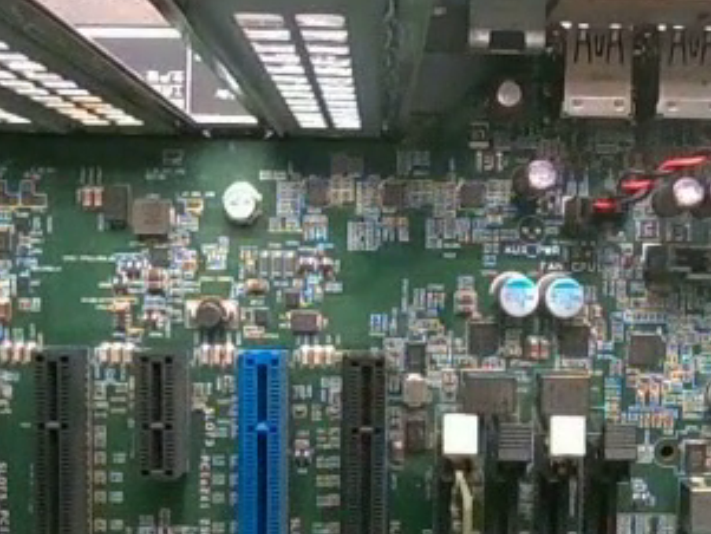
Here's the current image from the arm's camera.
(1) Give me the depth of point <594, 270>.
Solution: Roughly 19 cm.
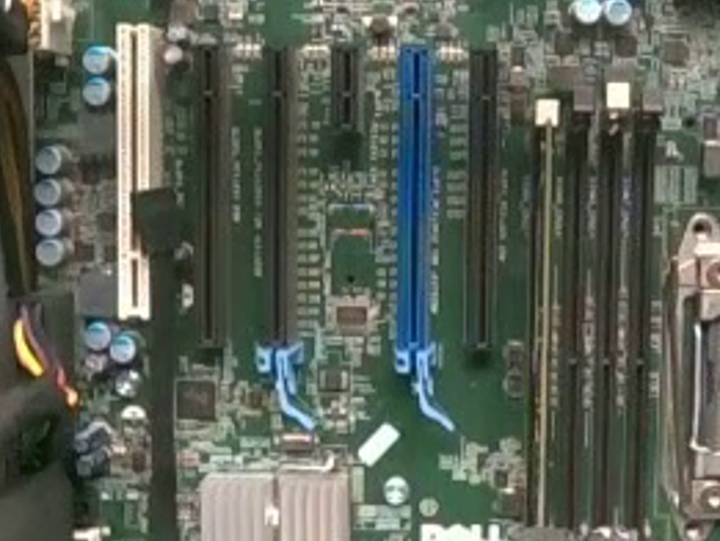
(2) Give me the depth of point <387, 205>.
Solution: Roughly 33 cm.
